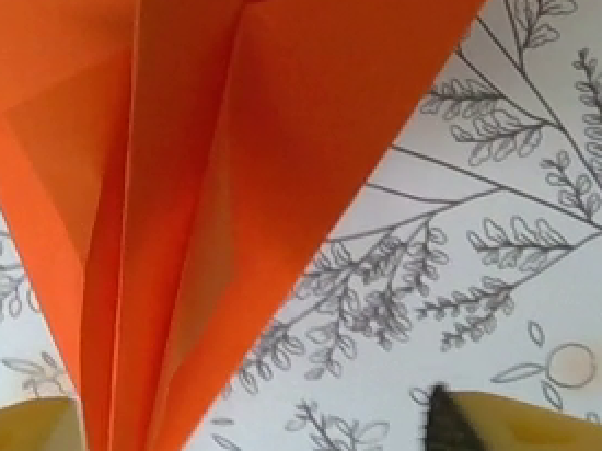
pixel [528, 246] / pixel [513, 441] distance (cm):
8.2
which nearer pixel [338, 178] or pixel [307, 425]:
pixel [338, 178]
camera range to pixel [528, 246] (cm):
15.8
